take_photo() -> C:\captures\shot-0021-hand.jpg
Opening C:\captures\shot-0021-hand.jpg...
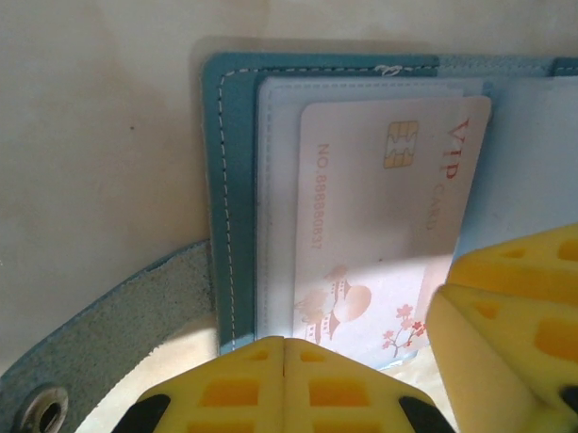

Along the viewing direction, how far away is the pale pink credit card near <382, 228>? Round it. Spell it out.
ten centimetres
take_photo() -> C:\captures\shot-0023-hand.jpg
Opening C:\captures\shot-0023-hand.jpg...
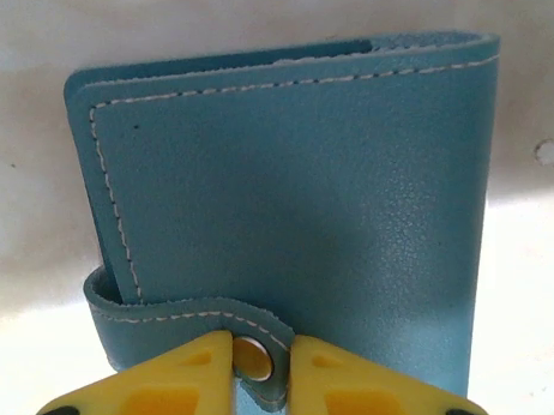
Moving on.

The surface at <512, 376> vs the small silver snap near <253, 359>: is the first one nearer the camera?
no
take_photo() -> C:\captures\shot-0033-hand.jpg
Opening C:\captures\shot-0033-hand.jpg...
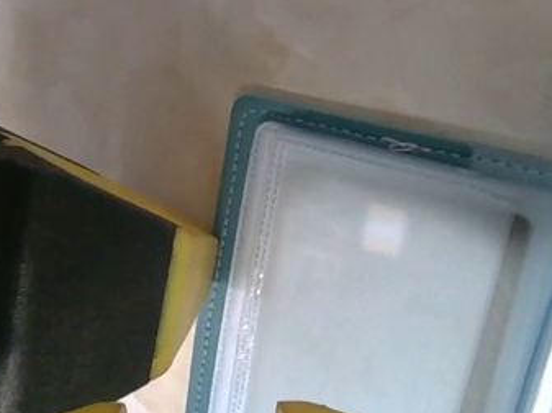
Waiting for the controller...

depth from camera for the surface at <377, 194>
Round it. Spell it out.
fourteen centimetres
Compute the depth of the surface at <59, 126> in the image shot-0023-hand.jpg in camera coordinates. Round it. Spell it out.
nine centimetres
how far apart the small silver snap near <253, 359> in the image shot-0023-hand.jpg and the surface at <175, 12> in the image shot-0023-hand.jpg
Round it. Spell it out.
six centimetres
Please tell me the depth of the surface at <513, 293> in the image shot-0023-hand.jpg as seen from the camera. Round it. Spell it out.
twelve centimetres
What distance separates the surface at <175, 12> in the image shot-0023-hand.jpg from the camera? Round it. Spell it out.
eight centimetres
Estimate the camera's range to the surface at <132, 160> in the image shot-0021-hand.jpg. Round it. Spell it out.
eight centimetres
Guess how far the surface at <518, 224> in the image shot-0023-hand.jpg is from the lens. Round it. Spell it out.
eleven centimetres
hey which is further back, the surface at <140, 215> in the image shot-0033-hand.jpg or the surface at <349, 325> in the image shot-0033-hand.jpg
the surface at <349, 325> in the image shot-0033-hand.jpg
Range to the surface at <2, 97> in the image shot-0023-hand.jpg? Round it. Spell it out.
nine centimetres
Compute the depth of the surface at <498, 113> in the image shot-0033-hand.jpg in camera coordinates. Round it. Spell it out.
fourteen centimetres
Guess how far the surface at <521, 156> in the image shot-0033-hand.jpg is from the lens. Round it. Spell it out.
fourteen centimetres
